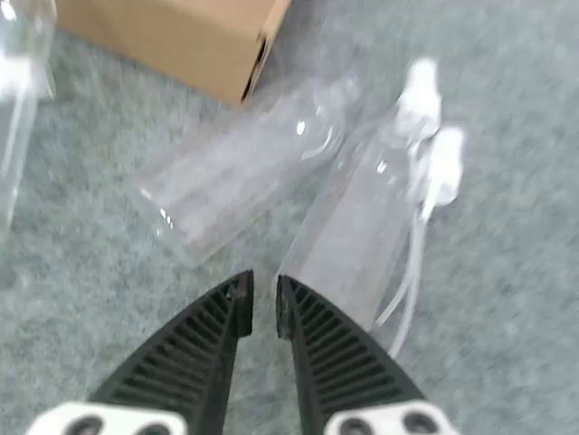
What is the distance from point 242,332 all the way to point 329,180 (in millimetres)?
105

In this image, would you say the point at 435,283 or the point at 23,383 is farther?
the point at 435,283

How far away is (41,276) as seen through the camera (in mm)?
160

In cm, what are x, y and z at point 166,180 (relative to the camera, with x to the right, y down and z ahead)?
(-5.9, -1.7, 18.4)

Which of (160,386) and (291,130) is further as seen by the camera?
(291,130)

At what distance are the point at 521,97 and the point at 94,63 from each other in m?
0.253

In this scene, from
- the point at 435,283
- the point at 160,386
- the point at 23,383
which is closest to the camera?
the point at 160,386

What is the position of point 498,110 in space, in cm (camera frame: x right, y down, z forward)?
(12.7, -6.8, 25.8)

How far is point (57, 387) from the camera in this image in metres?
0.151

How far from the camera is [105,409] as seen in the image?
74 mm

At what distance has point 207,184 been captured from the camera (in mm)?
189

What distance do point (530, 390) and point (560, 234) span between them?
93 mm

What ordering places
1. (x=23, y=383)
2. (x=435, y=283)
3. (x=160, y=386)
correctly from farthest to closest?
(x=435, y=283) → (x=23, y=383) → (x=160, y=386)

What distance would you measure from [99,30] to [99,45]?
0.43 inches

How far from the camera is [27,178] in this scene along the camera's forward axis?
168 millimetres

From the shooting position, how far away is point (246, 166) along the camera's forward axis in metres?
0.196

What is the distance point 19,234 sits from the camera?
0.162m

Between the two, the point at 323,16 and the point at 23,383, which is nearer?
the point at 23,383

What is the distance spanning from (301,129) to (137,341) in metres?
0.125

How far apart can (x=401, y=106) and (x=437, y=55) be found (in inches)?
2.29

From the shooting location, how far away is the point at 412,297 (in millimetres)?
202

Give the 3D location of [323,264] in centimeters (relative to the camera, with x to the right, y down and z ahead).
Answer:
(1.3, 2.2, 19.3)

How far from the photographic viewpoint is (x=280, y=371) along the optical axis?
17.4 centimetres
